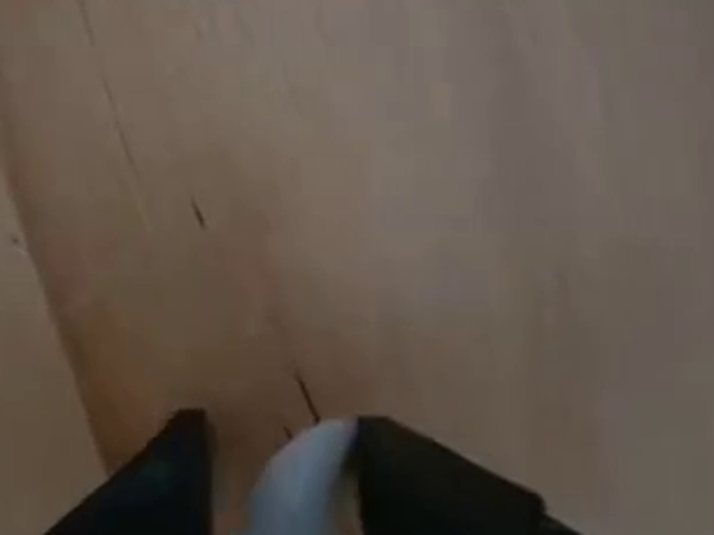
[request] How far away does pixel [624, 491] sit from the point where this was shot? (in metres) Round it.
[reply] about 0.11 metres
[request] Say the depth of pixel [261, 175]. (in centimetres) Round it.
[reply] about 10 centimetres
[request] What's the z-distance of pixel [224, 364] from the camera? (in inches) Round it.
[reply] about 4 inches
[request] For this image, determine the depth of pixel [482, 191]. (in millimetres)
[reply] about 104 millimetres
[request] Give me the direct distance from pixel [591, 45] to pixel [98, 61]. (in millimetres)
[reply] about 64 millimetres
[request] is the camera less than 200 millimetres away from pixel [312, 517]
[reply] yes
